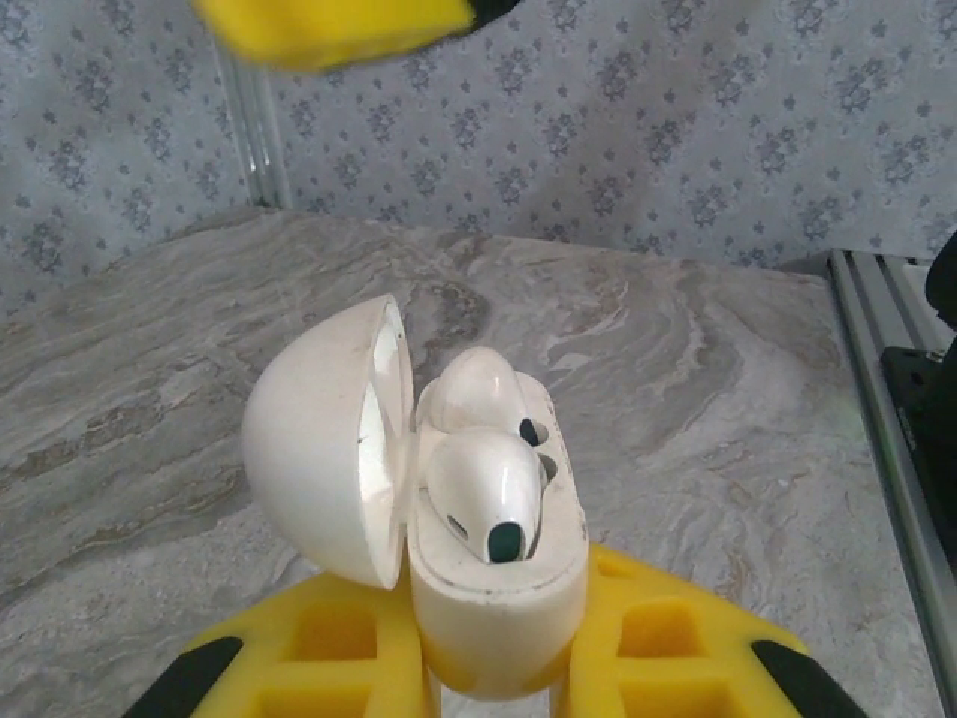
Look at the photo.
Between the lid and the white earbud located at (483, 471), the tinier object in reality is the white earbud.
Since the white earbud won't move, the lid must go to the right in the image to meet it.
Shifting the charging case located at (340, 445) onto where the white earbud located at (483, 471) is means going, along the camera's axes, 1.4 centimeters to the right, 0.4 centimeters down and 0.7 centimeters forward.
